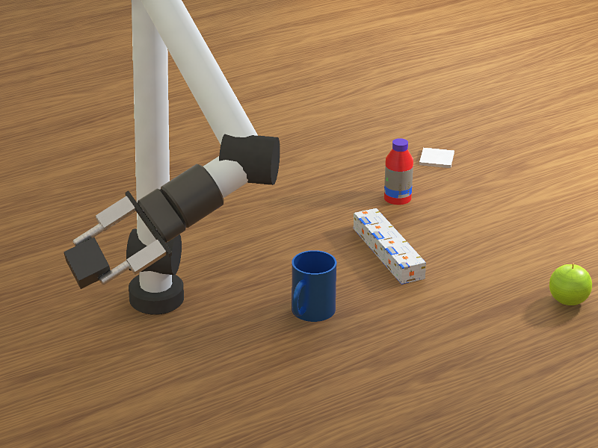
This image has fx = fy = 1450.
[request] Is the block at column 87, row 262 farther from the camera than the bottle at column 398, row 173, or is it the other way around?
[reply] bottle
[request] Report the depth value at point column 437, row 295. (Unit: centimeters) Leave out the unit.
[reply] 254
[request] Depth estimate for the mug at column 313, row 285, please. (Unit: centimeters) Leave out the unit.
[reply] 243
